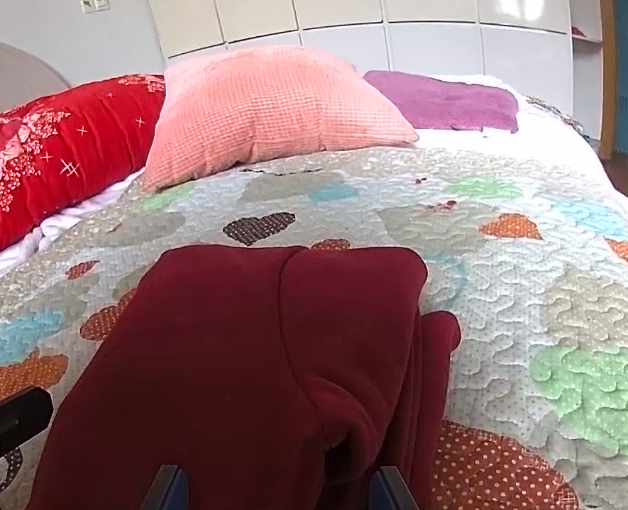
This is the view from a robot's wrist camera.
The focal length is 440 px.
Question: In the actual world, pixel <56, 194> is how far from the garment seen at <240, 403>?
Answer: 66.4 cm

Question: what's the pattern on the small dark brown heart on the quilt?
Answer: It has small light polka dots.

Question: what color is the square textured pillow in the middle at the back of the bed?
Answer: It's a peachy pink.

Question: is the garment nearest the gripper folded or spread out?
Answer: folded

